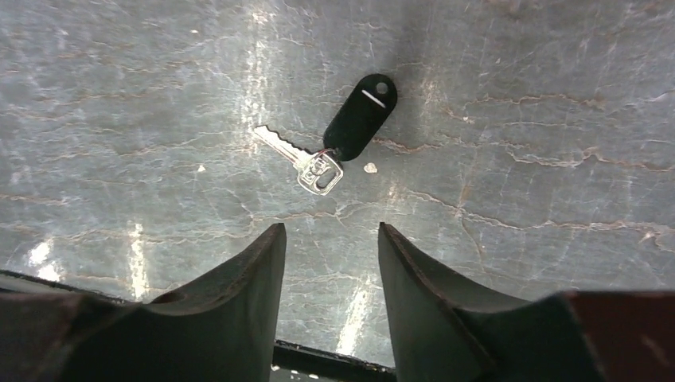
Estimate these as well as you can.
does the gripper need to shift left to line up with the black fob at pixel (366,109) Nope
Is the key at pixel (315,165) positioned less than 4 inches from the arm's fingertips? Yep
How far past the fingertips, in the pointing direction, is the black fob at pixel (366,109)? 0.060 metres
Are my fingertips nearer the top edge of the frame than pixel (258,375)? Yep
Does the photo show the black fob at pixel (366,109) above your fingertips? Yep
